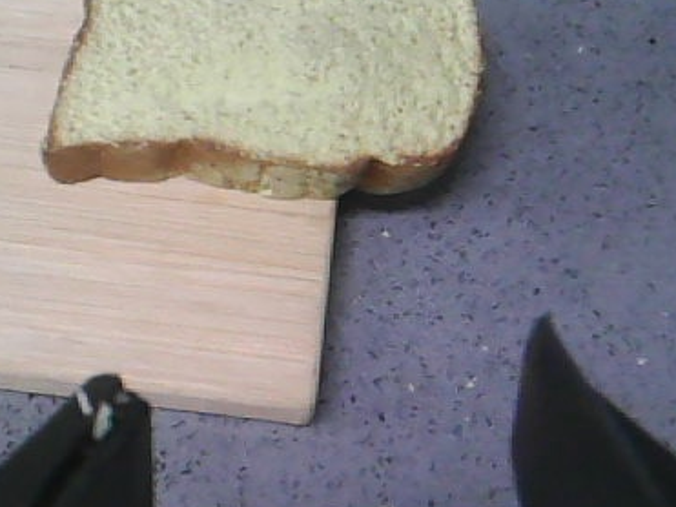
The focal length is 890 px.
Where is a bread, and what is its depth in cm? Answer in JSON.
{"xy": [261, 57], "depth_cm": 30.7}
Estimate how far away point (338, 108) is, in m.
0.297
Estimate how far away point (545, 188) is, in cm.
32.4
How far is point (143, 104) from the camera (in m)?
0.293
